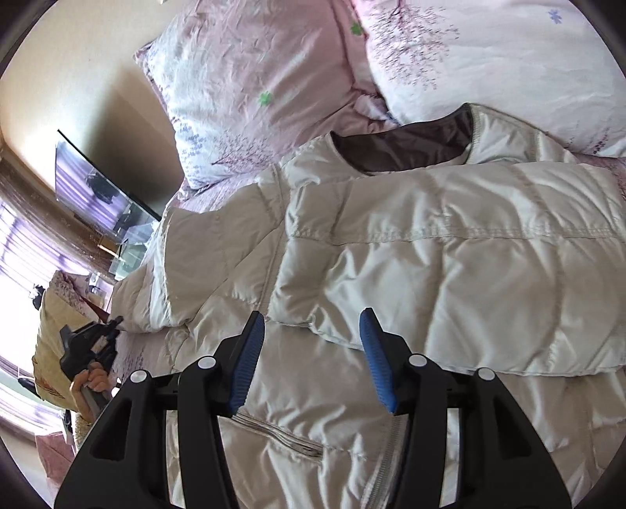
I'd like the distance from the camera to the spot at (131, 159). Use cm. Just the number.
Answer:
59.2
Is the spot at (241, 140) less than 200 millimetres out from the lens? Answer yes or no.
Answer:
no
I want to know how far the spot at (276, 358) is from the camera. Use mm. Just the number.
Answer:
181
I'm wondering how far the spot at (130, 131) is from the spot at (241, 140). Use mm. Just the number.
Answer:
519
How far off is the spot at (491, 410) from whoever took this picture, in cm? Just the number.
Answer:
4.6
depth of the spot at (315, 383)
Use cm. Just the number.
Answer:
15.2
